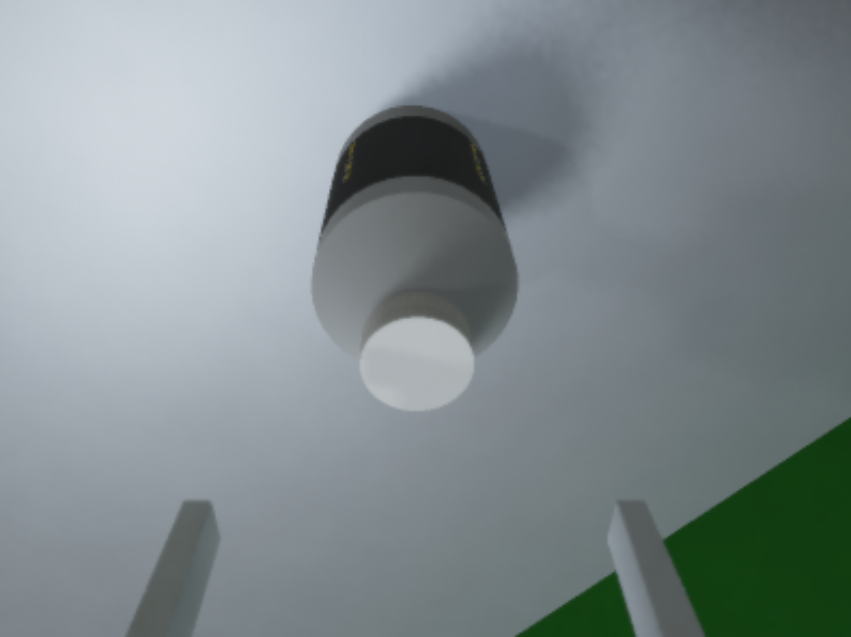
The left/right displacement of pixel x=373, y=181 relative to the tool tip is 1.2 centimeters left.
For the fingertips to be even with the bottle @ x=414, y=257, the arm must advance 8.5 centimeters.
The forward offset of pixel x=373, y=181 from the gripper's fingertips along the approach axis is 11.6 centimeters.
